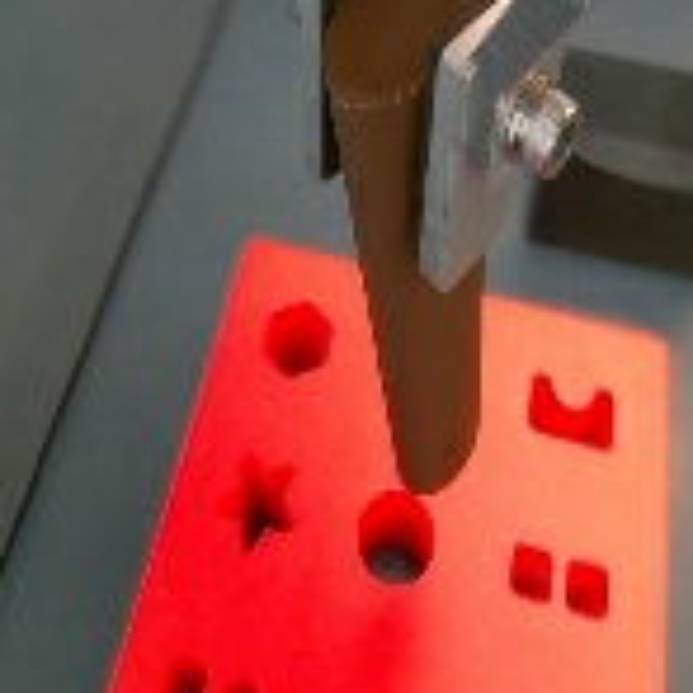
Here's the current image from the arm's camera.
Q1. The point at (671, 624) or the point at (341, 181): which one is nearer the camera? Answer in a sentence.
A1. The point at (671, 624) is closer.

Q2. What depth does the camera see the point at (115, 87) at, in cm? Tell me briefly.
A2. 47.5 centimeters or so.

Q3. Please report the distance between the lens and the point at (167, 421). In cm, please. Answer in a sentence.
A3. Its depth is about 42.1 centimeters.

